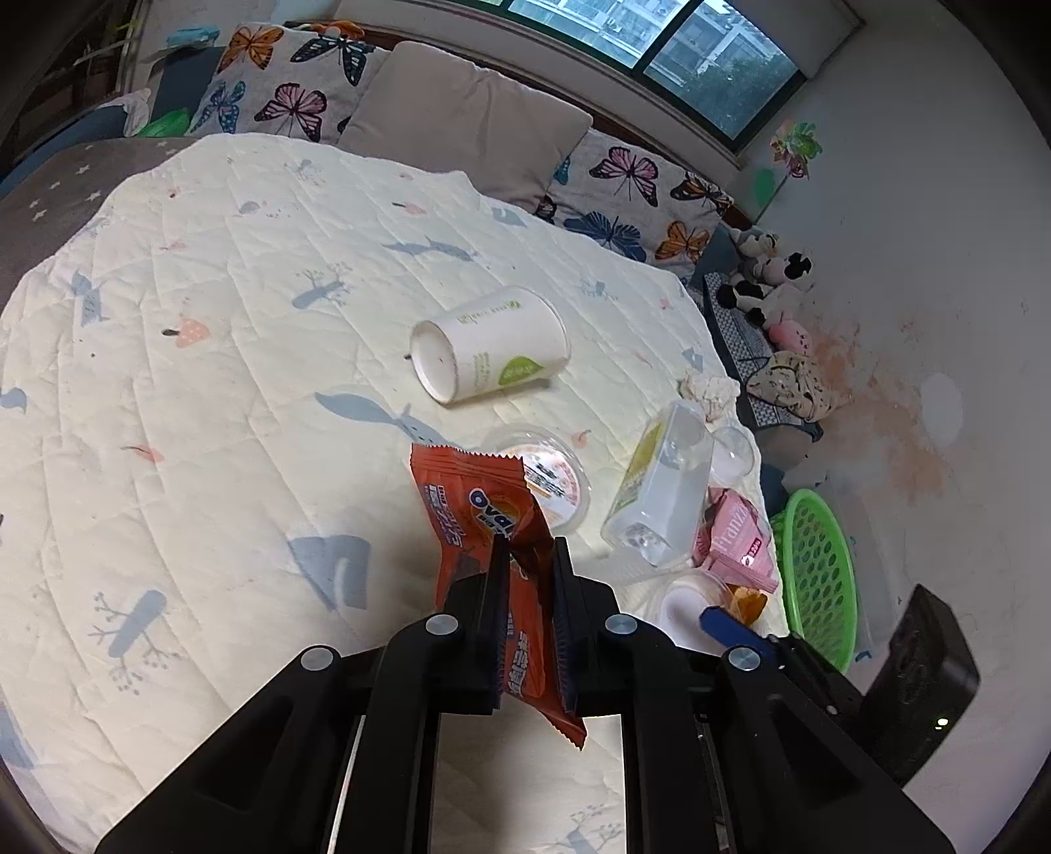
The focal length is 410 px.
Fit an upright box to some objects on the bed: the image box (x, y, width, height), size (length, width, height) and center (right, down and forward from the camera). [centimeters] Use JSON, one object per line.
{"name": "white paper cup", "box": [410, 287, 161, 116], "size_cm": [8.3, 6.0, 6.1], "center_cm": [-2.4, -4.7, 26.1]}

